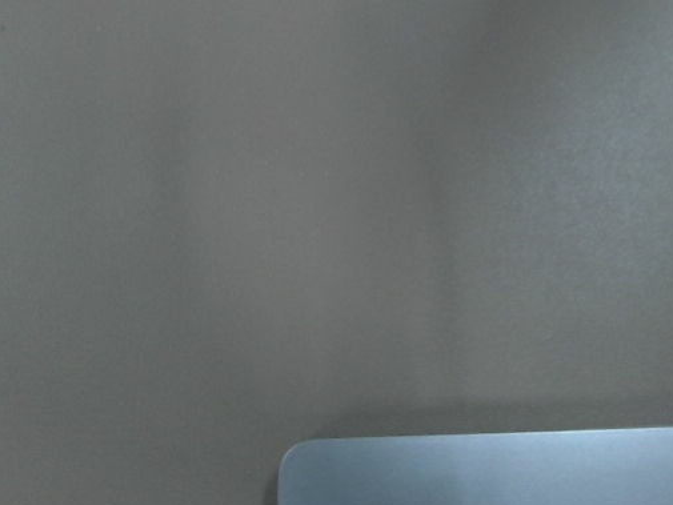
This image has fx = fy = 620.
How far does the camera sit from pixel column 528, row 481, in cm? Maybe 18.0 cm.
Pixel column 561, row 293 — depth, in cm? The depth is 20.4 cm.
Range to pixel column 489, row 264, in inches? 8.2 in from the camera.
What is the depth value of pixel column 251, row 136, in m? Pixel column 251, row 136 sits about 0.229 m away.
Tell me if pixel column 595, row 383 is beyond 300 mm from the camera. No.
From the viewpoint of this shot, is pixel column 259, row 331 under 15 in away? Yes.
